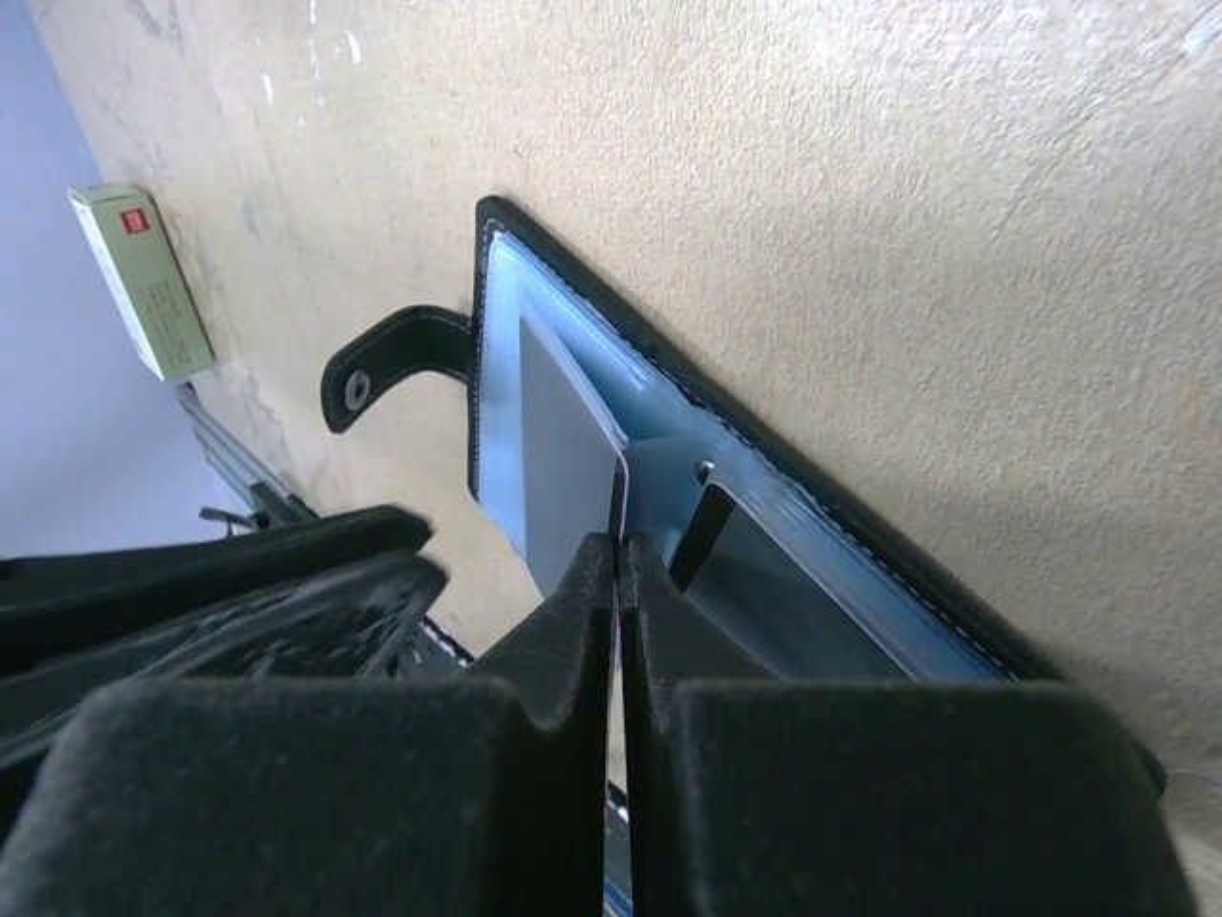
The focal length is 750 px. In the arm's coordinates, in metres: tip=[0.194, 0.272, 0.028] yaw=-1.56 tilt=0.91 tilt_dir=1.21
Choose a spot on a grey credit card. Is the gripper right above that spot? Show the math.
Grey credit card: pixel (564, 449)
Where the gripper would land: (686, 510)
Gap right in the image ≈ -0.023 m
Gap up in the image ≈ 0.009 m
Image right, in the arm's axes = (cos(yaw), sin(yaw)) = (cos(-1.56), sin(-1.56)) = (0.011, -1.000)
Image up, in the arm's axes = (-sin(yaw), cos(yaw)) = (1.000, 0.011)
Move = gap right × image right + gap up × image up = -0.023 × (0.011, -1.000) + 0.009 × (1.000, 0.011) = (0.009, 0.023) m
New position = tip + move = (0.194, 0.272) + (0.009, 0.023) = (0.203, 0.295) m
Length of the move = √(0.009² + 0.023²) = 0.025 m
Lined up (within 0.02 m)? 0.025 ≥ 0.02, so no
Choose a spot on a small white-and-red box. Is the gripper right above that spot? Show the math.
Small white-and-red box: pixel (144, 277)
Where the gripper would land: (686, 510)
Gap right in the image ≈ -0.429 m
Gap up in the image ≈ -0.060 m (measured in the arm's xy plane; from this camera angle, the point appears above the landing spot)
Image right, in the arm's axes = (cos(yaw), sin(yaw)) = (cos(-1.56), sin(-1.56)) = (0.011, -1.000)
Image up, in the arm's axes = (-sin(yaw), cos(yaw)) = (1.000, 0.011)
Move = gap right × image right + gap up × image up = -0.429 × (0.011, -1.000) + (-0.060) × (1.000, 0.011) = (-0.065, 0.428) m
New position = tip + move = (0.194, 0.272) + (-0.065, 0.428) = (0.129, 0.700) m
Length of the move = √((-0.065)² + 0.428²) = 0.433 m
Lined up (within 0.02 m)? 0.433 ≥ 0.02, so no
